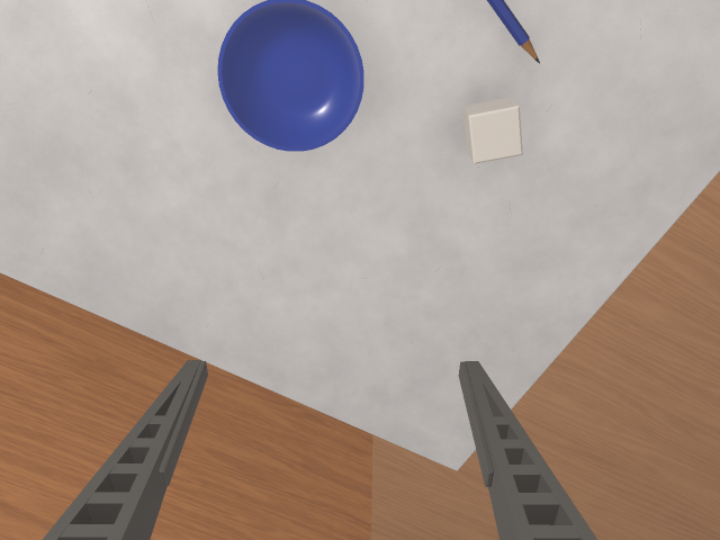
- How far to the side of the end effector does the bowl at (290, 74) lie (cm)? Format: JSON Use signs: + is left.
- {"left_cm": 4.3}
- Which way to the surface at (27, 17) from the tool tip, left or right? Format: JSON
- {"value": "left"}
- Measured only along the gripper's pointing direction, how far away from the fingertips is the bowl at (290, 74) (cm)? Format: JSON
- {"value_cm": 30.7}
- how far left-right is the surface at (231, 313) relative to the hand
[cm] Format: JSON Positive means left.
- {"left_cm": 11.3}
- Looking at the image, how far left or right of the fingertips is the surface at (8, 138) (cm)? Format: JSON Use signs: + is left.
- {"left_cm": 28.0}
